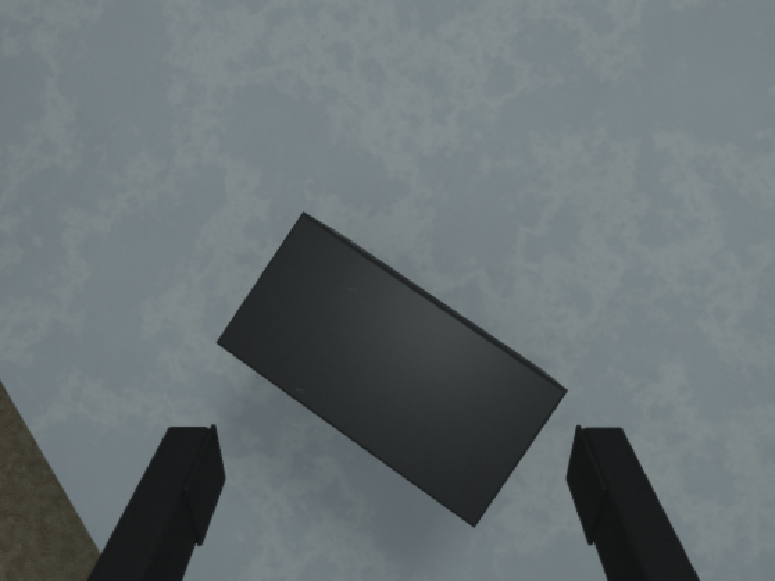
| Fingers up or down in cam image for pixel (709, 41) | Up |
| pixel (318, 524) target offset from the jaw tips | 1.5 inches to the left, 4.9 inches down, 3.3 inches forward |
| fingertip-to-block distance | 2.7 inches |
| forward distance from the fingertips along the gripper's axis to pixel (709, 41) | 6.8 inches |
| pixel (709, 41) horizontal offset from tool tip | 5.4 inches to the right |
